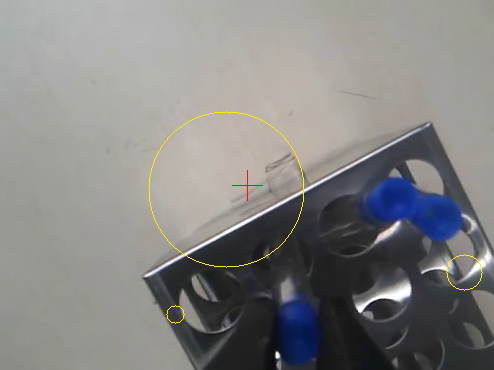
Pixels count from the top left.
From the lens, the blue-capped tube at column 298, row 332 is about four inches away.
